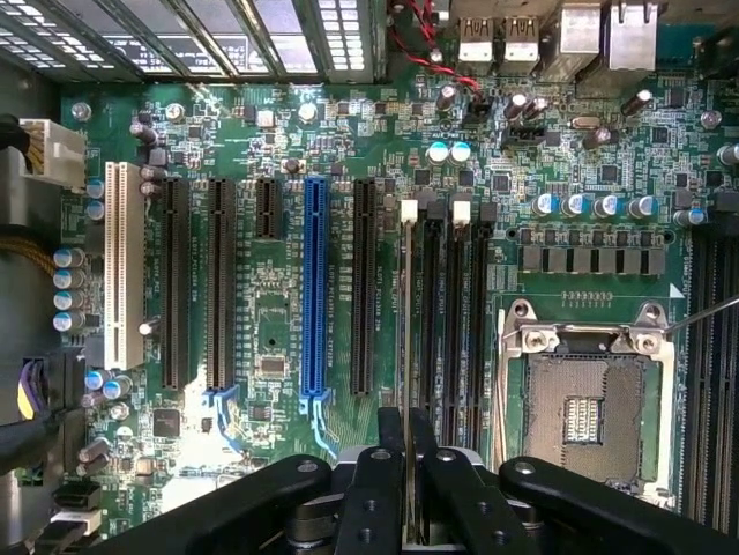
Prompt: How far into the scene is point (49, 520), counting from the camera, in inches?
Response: Roughly 8.0 inches.

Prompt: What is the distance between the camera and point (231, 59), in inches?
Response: Its depth is about 7.1 inches.

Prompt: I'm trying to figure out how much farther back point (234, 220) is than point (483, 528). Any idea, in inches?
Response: It's 4.7 inches farther away.

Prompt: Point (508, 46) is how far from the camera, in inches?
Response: It's about 7.0 inches away.

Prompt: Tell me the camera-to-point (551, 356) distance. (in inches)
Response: Point (551, 356) sits about 7.6 inches away.

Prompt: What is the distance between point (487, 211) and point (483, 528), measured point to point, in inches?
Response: Around 4.9 inches, point to point.

